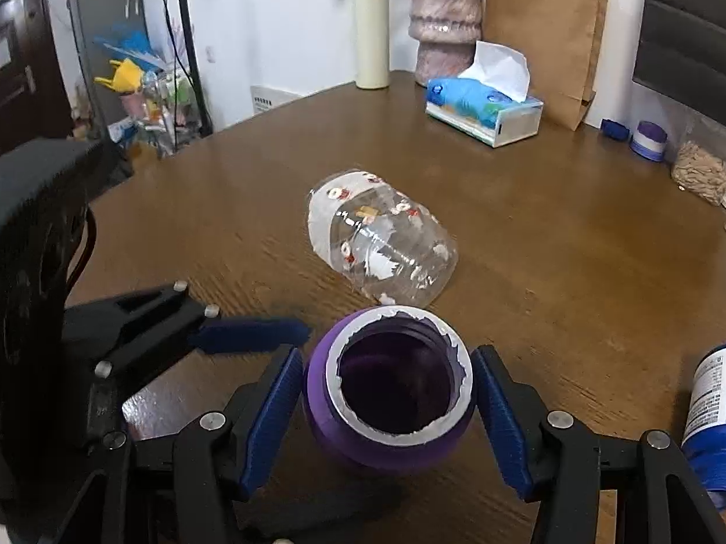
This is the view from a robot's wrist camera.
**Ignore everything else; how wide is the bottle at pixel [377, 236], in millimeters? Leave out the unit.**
65

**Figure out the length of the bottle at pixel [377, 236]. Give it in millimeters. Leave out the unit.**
107

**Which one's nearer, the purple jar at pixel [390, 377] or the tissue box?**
purple jar

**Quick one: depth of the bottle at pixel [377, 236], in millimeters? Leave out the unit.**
208

